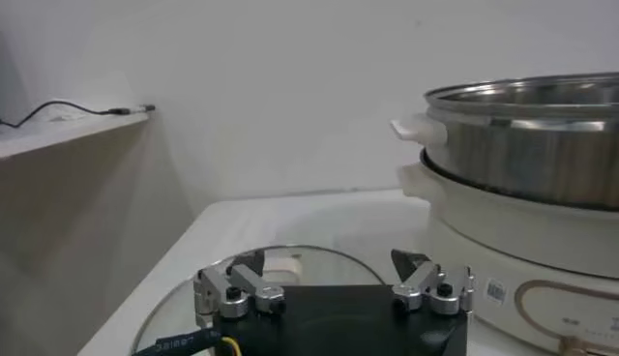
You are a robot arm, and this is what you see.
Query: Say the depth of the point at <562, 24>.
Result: The depth is 57.1 centimeters.
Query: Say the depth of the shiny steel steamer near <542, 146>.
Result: The depth is 22.6 centimeters.
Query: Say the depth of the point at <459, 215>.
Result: The depth is 30.3 centimeters.
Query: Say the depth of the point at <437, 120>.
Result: The depth is 30.9 centimeters.
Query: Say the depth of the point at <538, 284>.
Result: The depth is 25.9 centimeters.
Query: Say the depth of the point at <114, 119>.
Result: The depth is 58.7 centimeters.
